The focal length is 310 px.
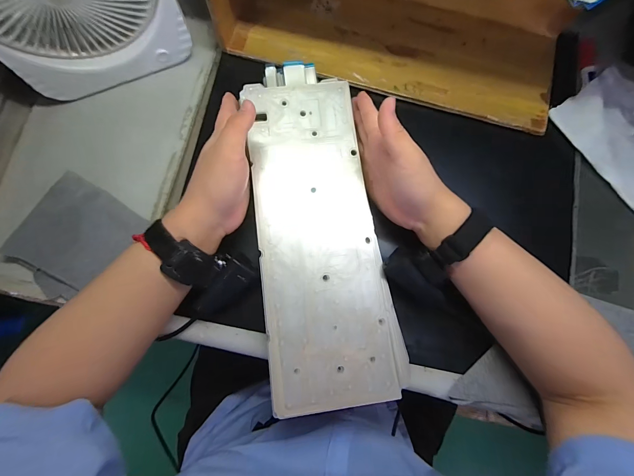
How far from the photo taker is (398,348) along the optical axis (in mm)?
326

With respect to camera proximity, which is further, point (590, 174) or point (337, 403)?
point (590, 174)

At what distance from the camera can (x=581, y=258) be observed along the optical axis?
388 millimetres

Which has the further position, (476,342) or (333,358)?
(476,342)

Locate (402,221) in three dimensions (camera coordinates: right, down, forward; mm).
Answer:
(94, -18, 336)

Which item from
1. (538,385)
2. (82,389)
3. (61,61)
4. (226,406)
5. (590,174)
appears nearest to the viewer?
(82,389)

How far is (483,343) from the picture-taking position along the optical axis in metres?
0.359

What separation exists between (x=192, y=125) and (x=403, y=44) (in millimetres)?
301

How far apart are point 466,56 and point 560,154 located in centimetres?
18.1

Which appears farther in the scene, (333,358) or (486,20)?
(486,20)

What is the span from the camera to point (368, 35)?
1.364ft

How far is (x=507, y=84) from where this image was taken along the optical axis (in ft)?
1.355

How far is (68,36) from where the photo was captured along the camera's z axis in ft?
1.113

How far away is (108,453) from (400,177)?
34.5cm

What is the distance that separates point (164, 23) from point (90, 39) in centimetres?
8.4

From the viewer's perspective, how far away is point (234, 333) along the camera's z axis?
0.351 meters

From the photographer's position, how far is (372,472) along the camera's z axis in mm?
366

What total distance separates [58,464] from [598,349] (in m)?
0.442

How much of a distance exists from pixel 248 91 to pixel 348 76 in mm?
134

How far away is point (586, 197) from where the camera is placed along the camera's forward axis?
0.399m

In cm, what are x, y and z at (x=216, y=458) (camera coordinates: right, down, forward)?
(-10.9, 23.9, 33.4)

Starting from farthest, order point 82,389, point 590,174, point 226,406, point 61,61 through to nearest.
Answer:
1. point 226,406
2. point 590,174
3. point 61,61
4. point 82,389

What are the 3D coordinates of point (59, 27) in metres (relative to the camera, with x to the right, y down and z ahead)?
(-0.274, -0.223, 0.327)
